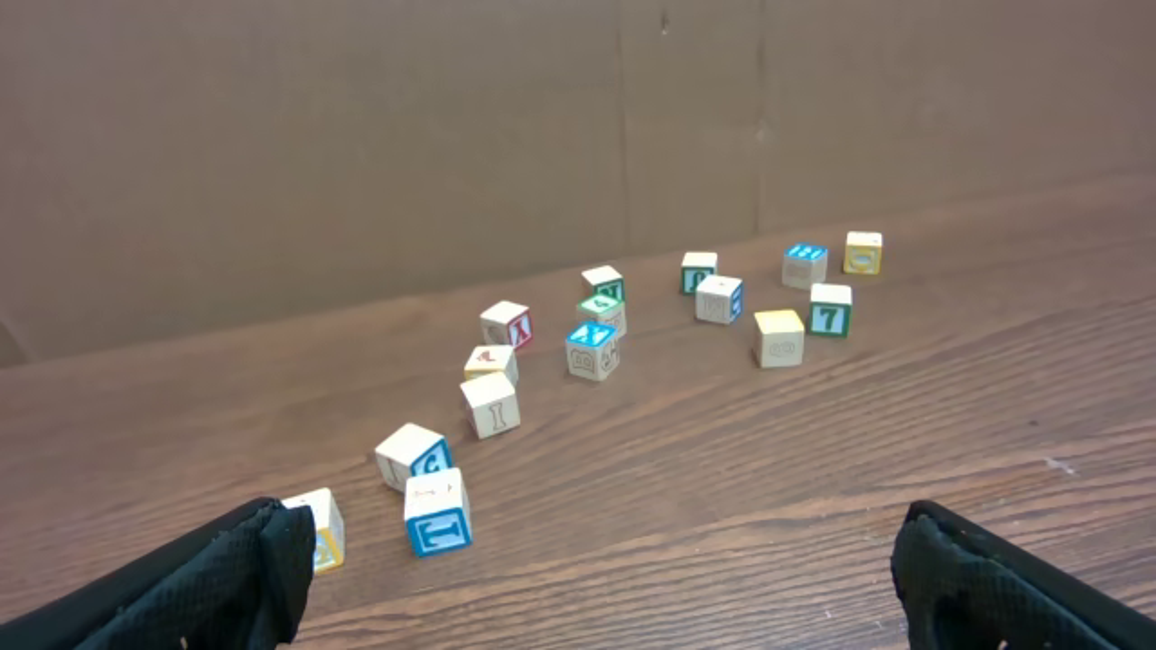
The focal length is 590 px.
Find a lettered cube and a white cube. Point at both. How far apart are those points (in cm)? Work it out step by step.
Lettered cube: pixel (439, 529), depth ≈ 30.5 cm
White cube: pixel (492, 398), depth ≈ 38.4 cm
Gap in the image plane ≈ 6.1 cm
Depth gap = 38.4 − 30.5 = 7.9 cm
Distance = √(gap in the image plane² + depth gap²) = √(6.1² + 7.9²) = 10.0 cm
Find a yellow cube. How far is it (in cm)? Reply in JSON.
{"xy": [864, 242], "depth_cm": 54.0}
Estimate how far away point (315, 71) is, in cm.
52.7
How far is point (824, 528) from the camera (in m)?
0.302
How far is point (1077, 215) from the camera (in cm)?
61.5
